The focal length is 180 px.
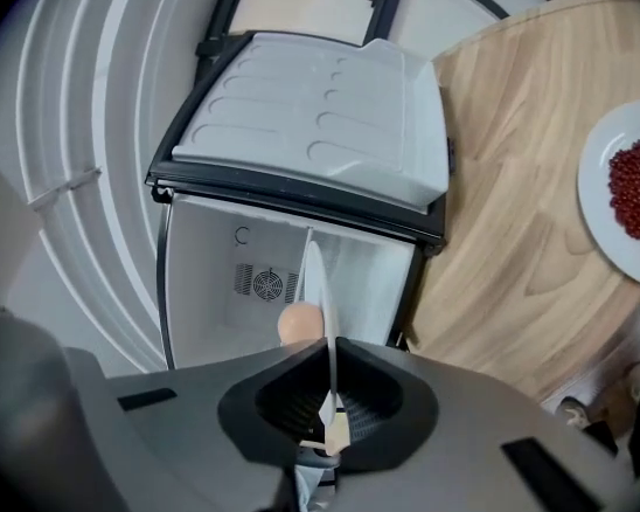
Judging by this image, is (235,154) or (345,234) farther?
(345,234)

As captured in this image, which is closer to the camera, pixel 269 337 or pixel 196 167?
pixel 196 167

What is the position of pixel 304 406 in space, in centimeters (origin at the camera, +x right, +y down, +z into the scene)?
(-1.0, 8.2, 8.0)

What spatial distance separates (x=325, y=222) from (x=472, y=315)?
250 mm

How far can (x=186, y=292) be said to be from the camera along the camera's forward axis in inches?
12.46

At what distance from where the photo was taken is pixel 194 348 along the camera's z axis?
1.144 feet

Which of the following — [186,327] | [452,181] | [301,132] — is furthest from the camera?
[186,327]

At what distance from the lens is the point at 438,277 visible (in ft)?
0.866

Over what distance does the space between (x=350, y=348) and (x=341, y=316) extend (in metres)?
0.435

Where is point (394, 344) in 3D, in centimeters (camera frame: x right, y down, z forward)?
(14.1, 17.2, 30.3)

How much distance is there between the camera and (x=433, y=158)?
0.650 ft

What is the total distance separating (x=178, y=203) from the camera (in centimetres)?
24.8

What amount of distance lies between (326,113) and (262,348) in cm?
56.2

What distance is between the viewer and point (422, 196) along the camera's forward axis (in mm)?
202

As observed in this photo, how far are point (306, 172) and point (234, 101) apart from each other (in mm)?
179

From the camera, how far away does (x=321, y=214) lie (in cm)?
22.4

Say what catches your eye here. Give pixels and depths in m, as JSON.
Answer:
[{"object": "open door", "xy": [312, 103], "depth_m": 0.223}, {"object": "egg", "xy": [300, 325], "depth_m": 0.132}]

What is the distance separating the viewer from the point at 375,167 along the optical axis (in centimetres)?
17.0
